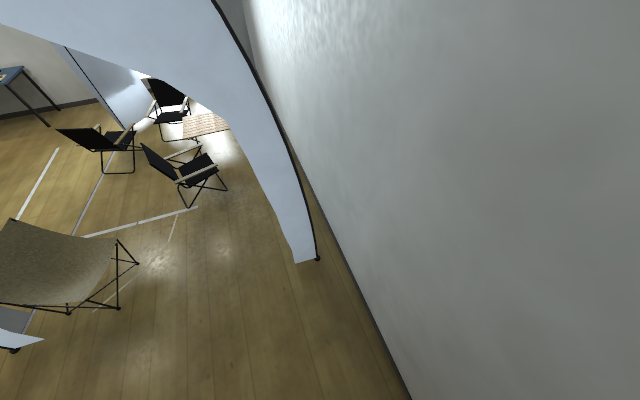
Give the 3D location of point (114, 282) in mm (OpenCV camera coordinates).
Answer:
(-2030, 815, 2348)

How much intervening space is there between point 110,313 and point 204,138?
8.589 feet

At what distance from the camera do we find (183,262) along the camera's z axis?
2464 mm

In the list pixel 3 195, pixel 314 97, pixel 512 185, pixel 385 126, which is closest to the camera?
pixel 512 185

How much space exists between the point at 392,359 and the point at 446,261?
1371mm

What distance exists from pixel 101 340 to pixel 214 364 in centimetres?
103.6

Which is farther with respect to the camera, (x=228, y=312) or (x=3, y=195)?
(x=3, y=195)

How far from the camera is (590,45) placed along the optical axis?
1.231 feet

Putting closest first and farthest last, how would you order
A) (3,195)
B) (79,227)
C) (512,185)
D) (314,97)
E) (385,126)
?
(512,185), (385,126), (314,97), (79,227), (3,195)

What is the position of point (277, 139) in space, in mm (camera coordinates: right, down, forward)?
(-253, -361, 1417)

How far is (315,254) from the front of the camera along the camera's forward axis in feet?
7.813

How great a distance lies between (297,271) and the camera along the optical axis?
2.370 metres

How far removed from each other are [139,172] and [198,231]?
1.531m

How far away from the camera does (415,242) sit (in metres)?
1.035

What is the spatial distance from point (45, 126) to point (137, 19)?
5.172m

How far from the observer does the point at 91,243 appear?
215.0cm

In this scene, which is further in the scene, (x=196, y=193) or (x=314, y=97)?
(x=196, y=193)

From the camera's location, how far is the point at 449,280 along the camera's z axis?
88.5 centimetres

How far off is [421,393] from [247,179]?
2788mm

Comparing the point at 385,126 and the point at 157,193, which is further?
the point at 157,193

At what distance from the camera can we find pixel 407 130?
0.867m

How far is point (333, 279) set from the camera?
7.574 feet

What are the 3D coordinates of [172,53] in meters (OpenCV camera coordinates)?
(-0.670, -0.665, 1.079)
